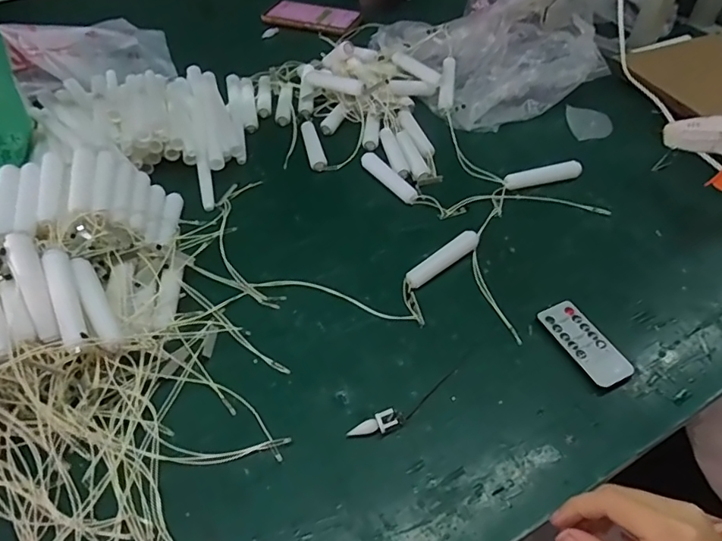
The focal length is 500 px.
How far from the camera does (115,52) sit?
0.727 meters

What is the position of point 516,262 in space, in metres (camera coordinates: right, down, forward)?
(0.158, -0.008, 0.511)

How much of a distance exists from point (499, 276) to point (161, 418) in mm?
329

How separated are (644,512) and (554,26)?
64.3 centimetres

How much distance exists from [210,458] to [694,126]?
1.930 feet

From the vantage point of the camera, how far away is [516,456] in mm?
377

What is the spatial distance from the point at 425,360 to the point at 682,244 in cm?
31.5

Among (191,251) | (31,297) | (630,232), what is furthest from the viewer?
(630,232)

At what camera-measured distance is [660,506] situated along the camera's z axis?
288 millimetres

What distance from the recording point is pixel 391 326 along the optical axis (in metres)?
0.458

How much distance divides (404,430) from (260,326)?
0.159m

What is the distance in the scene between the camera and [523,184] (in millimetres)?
580

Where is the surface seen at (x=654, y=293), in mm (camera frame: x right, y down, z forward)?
(280, 22, 480)

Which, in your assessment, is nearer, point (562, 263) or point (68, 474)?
point (68, 474)

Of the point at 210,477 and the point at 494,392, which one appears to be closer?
the point at 210,477

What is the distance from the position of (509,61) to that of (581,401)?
50.3 cm

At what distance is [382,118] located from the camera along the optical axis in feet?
2.105

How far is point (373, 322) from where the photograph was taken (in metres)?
0.460

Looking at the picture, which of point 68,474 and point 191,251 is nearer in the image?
point 68,474

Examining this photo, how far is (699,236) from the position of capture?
1.769 ft

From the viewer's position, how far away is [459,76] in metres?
0.719

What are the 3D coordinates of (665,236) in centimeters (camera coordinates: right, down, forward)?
(32.5, -3.6, 53.6)

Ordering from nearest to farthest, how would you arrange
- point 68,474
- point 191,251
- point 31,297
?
point 68,474
point 31,297
point 191,251
